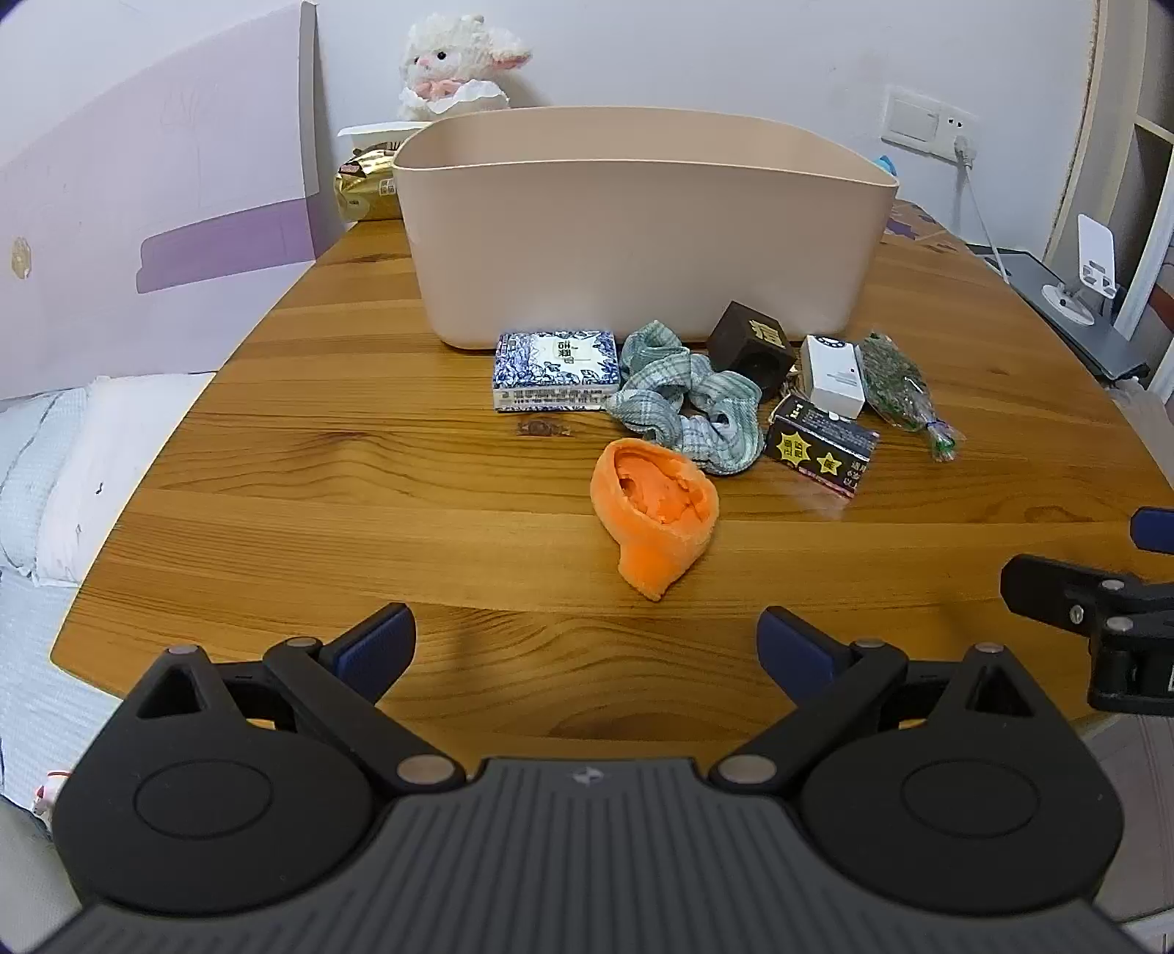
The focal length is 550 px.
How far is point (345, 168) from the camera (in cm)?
47.6
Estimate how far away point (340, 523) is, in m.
0.230
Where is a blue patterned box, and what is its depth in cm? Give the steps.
Position in the image: (540, 369)
Opposite edges: (494, 370), (618, 370)
Size in pixels = 618 − 494 = 124 px
Physical size ≈ 6.3 cm
Depth = focal length × physical size ÷ size in pixels = 550 × 6.3 ÷ 124 = 27.9 cm
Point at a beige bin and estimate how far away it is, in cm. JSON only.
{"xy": [552, 216], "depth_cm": 24.7}
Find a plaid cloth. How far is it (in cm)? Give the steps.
Position in the image: (662, 372)
Opposite edges: (620, 360), (761, 451)
Size in pixels = √((761 − 620)² + (451 − 360)²) = 168 px
Physical size ≈ 8.2 cm
Depth = focal length × physical size ÷ size in pixels = 550 × 8.2 ÷ 168 = 26.8 cm
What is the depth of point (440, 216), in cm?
24.6
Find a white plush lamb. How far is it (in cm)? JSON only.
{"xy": [454, 57], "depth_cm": 46.9}
